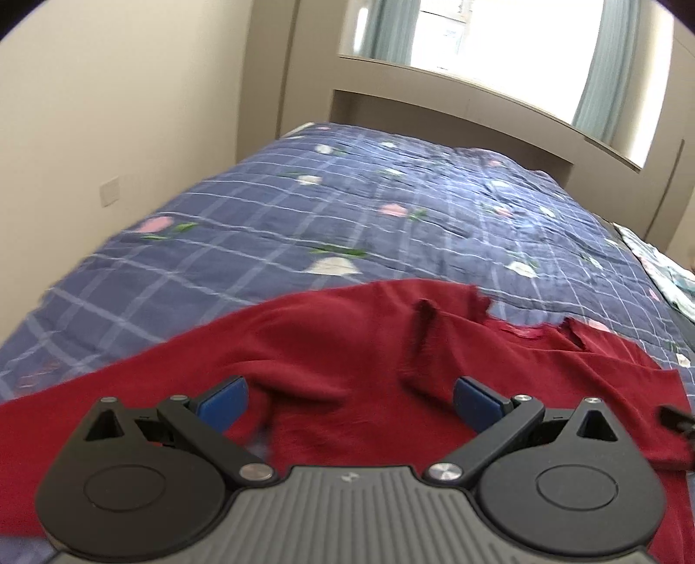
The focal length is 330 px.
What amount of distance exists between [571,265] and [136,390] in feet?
1.97

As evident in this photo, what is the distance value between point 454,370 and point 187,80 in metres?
1.52

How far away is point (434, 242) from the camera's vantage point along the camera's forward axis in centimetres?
43.0

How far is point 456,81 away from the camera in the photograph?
4.090 feet

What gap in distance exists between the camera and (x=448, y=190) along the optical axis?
645mm

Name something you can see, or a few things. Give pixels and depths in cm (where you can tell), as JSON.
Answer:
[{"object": "light patterned cloth", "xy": [664, 269]}, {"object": "bright window", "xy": [499, 34]}, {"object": "dark red garment", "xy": [339, 342], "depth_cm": 23.7}, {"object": "beige wall", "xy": [108, 108], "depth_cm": 72.2}, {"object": "blue checked quilt", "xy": [391, 208], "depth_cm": 49.0}, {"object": "headboard", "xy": [456, 113], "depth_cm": 135.0}]

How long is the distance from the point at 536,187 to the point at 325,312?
91.4cm

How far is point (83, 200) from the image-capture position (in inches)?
30.50

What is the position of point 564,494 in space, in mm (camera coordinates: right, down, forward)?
(42, 39, 45)

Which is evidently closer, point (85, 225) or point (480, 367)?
point (480, 367)

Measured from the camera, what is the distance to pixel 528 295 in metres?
0.37

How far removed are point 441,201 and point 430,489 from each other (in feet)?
1.94

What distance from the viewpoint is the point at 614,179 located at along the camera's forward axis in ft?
4.18

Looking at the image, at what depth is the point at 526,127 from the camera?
129.2cm

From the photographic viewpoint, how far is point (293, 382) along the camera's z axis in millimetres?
197

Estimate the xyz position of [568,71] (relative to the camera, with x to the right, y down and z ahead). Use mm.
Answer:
(1431, -1504, 1342)

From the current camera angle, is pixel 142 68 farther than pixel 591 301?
Yes

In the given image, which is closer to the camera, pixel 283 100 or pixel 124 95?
pixel 124 95
